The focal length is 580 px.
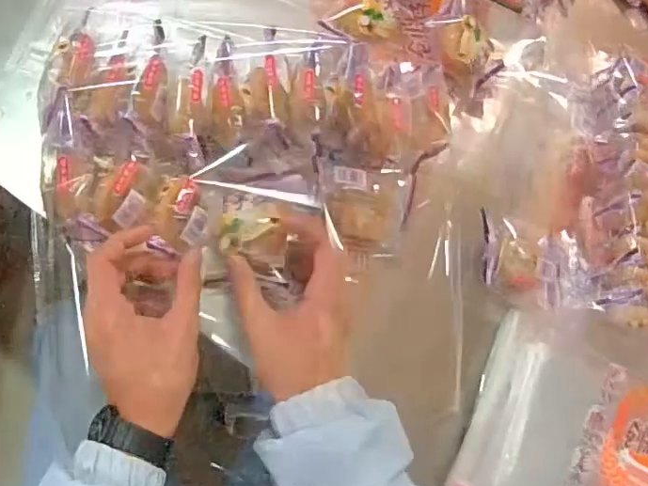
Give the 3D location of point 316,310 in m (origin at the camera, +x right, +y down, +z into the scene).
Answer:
(-0.005, 0.047, 0.409)

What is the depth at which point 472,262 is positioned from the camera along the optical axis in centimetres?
52.5

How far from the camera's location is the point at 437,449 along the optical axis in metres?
0.479

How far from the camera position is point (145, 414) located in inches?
14.17

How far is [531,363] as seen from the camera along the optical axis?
488 mm

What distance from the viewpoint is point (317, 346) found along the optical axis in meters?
0.406

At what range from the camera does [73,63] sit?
396 millimetres

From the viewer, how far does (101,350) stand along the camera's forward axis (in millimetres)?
357

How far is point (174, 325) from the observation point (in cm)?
37.6

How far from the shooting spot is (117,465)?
1.082 feet

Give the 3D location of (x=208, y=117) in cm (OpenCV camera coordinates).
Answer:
(-8.6, -9.7, 43.3)

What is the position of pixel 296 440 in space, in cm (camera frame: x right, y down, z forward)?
(-1.7, 13.2, 37.5)
